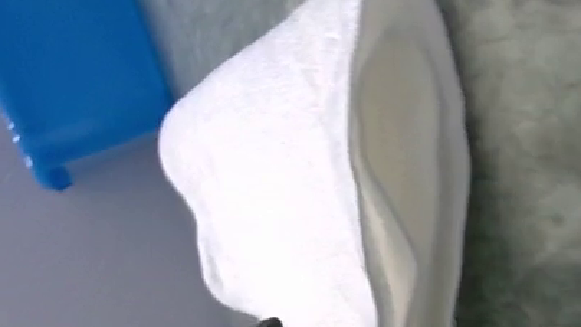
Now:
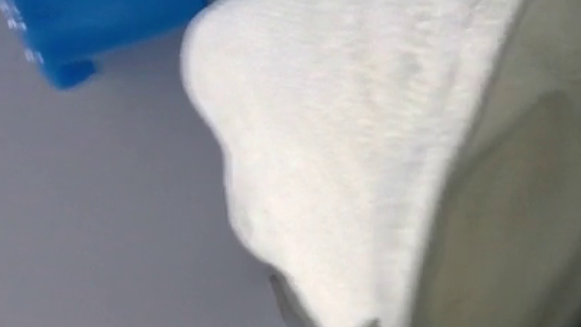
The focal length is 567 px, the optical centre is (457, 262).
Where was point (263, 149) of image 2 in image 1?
[236, 180]
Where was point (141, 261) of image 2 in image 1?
out of view
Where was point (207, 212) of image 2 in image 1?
[172, 311]
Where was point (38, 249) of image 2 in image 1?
out of view
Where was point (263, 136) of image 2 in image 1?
[236, 169]
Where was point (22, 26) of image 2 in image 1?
[18, 137]
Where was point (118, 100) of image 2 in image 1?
[87, 214]
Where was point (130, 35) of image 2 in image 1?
[108, 141]
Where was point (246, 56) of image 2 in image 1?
[220, 113]
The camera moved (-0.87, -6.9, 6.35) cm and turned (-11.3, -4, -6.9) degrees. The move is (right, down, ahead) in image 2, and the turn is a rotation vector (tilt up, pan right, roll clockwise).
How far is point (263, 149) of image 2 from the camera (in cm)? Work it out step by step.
In image 1: (236, 180)
Lens distortion: small
Without the rotation = (236, 180) rotated by (11.3, 4, 6.9) degrees = (288, 40)
Shift in y = 40 - 149 = -109 px
Pixels from centre = 40 - 262 = -222 px
Depth = (focal length * move down - pixels from centre * move ahead) / shift = (567 * (-6.9) - (-222) * 6.35) / (-109) = (-3912.3 - (-1409.7)) / (-109) = -2502.6 / (-109) = 23.0 cm
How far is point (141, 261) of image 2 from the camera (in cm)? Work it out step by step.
In image 1: out of view, so can't triangulate
Estimated depth: about 73.3 cm
